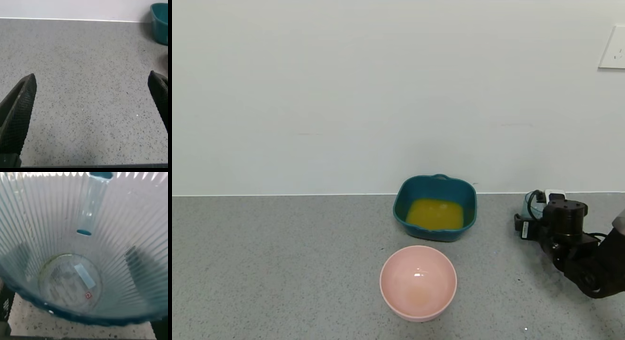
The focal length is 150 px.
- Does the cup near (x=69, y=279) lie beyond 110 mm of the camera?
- Yes
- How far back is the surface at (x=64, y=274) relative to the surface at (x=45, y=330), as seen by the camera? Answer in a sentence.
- It's 26 mm farther away.
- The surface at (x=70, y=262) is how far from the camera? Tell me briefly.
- 158 mm.
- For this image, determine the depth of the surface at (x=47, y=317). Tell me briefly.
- 132 mm or so.
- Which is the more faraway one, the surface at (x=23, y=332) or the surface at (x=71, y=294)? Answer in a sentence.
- That would be the surface at (x=71, y=294).
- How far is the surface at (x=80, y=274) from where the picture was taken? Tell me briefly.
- Roughly 155 mm.
